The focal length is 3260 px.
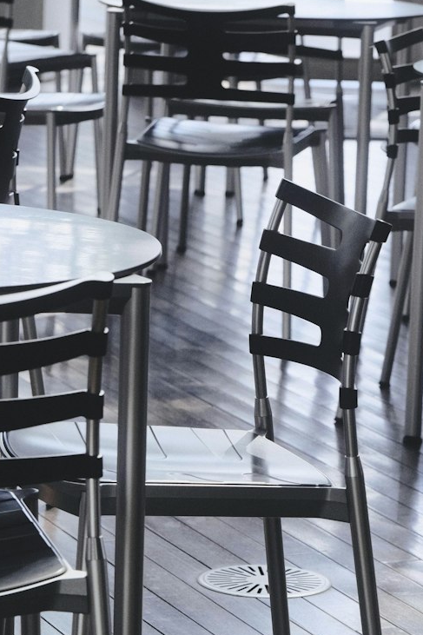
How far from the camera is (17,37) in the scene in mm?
12562

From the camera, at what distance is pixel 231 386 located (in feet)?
28.5

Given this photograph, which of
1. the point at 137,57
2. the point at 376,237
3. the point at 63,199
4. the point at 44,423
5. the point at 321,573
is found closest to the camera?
the point at 44,423

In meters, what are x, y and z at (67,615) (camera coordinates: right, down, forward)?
(-0.26, 0.54, 5.90)

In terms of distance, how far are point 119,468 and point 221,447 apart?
2.29 ft

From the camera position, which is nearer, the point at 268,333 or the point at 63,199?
the point at 268,333

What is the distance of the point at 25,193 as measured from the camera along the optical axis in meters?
12.9

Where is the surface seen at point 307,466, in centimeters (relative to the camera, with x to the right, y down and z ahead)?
(14, 21, 468)

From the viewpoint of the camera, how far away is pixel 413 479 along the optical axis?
7.45 metres

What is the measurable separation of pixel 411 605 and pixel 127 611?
191 centimetres

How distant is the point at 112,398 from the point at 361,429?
2.15 ft

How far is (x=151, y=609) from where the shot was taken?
5.96m

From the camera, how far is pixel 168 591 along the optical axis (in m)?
6.14

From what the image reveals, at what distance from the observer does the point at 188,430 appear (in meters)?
5.02

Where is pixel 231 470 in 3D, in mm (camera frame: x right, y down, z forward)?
(28, 214, 4571)

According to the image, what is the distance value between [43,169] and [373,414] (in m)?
5.84

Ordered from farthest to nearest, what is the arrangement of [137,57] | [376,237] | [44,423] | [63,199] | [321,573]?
[63,199], [137,57], [321,573], [376,237], [44,423]

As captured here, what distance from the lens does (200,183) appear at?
13547mm

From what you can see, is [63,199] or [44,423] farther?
[63,199]

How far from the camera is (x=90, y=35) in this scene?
42.6 ft

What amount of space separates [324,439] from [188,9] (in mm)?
1728

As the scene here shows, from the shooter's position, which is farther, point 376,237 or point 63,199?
point 63,199

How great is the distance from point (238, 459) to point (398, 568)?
1778 millimetres
